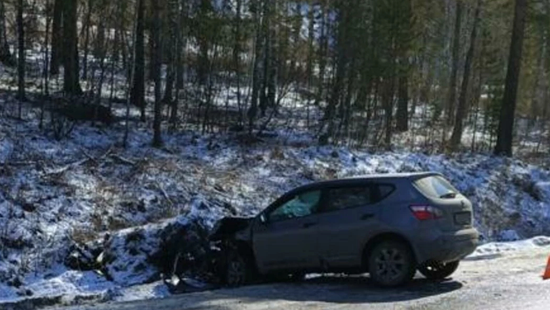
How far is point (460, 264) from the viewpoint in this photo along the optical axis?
1417 centimetres

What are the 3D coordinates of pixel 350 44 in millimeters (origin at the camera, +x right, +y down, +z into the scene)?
(2715, -3967, 27005)

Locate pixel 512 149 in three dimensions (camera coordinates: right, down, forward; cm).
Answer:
(987, -23, 3121)

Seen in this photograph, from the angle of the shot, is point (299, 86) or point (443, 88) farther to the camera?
point (443, 88)

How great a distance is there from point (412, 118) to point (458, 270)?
85.9ft

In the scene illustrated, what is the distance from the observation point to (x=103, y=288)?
12702 millimetres

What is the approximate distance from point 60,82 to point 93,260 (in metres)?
15.7

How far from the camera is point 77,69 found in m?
25.8

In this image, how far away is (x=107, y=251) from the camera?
536 inches

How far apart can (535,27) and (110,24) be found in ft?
82.0

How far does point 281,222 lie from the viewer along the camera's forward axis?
12.4 m

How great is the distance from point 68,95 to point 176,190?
340 inches

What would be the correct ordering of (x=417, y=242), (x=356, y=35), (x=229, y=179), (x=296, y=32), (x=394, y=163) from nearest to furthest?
(x=417, y=242) → (x=229, y=179) → (x=394, y=163) → (x=356, y=35) → (x=296, y=32)

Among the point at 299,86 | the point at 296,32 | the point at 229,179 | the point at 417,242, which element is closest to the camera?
the point at 417,242

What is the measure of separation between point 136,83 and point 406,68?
970cm

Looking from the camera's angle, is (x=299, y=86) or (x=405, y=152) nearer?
(x=405, y=152)

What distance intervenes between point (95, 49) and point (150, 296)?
57.0 ft

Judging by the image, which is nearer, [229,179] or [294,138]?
[229,179]

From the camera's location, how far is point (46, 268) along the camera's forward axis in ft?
43.2

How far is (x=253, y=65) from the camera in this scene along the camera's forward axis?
29494 mm

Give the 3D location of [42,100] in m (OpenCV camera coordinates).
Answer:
(-6.39, -1.49, 20.89)

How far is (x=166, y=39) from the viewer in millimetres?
27648

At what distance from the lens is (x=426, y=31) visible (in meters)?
36.5
